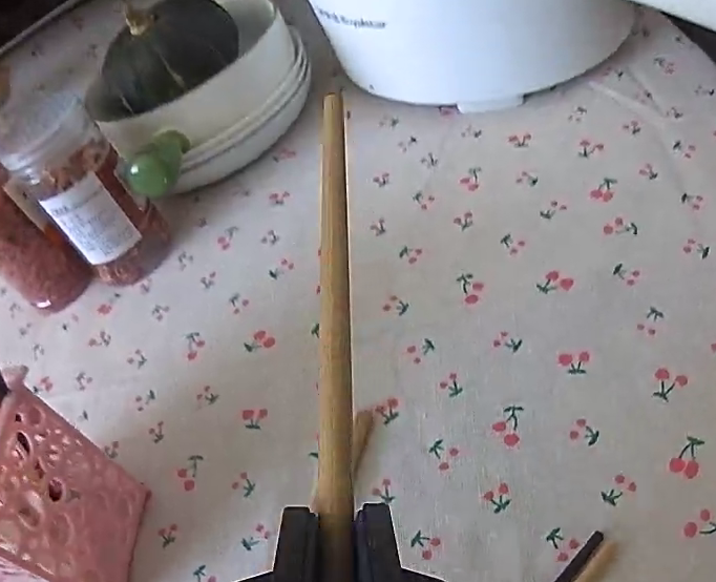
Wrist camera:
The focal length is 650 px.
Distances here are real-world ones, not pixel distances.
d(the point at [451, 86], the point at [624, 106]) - 105 millimeters
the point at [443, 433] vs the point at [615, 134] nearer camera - The point at [443, 433]
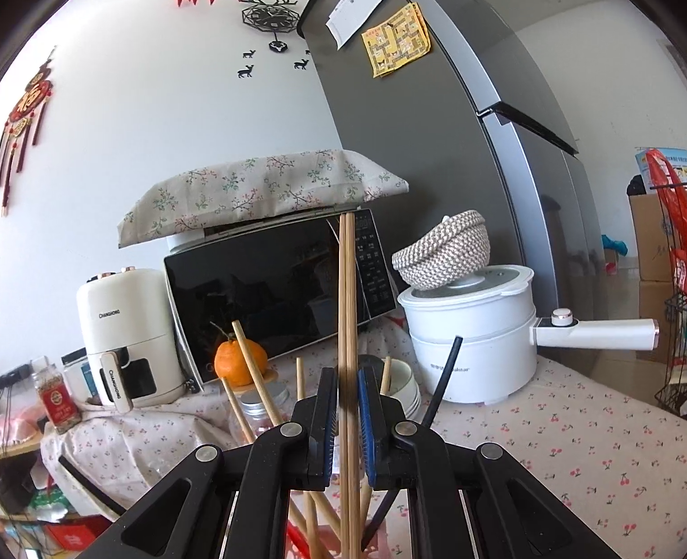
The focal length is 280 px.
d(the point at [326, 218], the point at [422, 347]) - 319 millimeters
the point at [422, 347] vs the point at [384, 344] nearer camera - The point at [422, 347]
